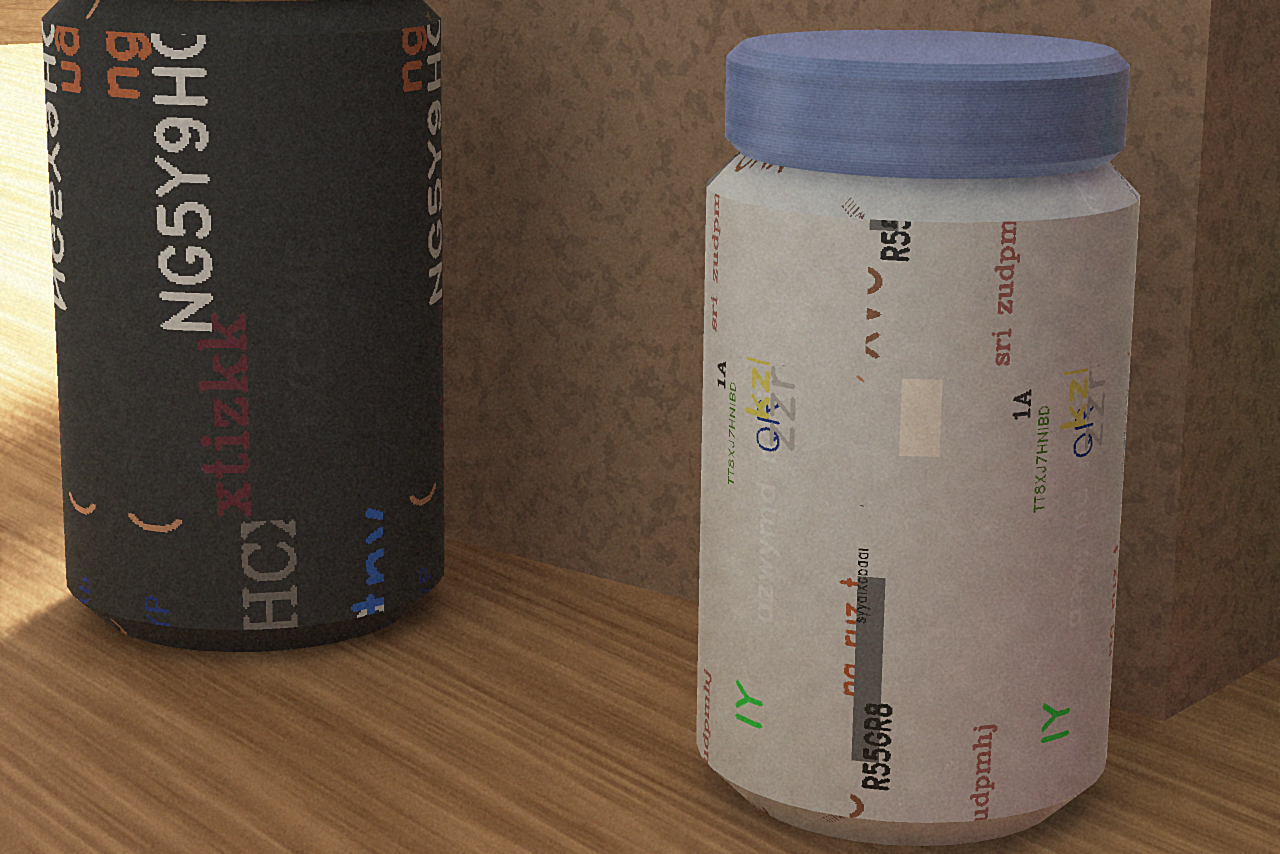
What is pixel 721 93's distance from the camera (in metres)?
0.437

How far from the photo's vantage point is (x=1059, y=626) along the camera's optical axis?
0.346 metres

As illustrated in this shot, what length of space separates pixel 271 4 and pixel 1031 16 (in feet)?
0.398

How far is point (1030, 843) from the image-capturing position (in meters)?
0.355

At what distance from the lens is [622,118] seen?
17.79 inches

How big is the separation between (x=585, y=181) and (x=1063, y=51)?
0.134 metres

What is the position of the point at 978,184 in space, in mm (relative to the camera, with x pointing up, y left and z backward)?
(32, -44, -330)

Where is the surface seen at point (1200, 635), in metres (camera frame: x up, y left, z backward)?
(-0.034, -0.091, -0.409)

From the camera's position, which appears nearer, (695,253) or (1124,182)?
(1124,182)

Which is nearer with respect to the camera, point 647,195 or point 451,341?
point 647,195

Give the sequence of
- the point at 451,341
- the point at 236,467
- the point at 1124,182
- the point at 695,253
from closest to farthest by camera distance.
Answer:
the point at 1124,182, the point at 236,467, the point at 695,253, the point at 451,341

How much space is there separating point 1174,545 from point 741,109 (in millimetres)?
108

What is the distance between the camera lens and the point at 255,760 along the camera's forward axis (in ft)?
1.253

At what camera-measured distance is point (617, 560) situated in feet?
1.548

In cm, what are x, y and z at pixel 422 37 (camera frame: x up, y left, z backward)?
(6.5, 3.6, -42.2)

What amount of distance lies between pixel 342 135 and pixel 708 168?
6.8 centimetres

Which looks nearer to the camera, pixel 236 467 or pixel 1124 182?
pixel 1124 182

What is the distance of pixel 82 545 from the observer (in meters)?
0.433

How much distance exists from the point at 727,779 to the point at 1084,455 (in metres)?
0.069

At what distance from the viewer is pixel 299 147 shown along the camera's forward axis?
40.7 centimetres

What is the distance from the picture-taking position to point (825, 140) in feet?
1.085

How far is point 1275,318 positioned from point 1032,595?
0.314 feet

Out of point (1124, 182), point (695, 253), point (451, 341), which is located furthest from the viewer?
point (451, 341)
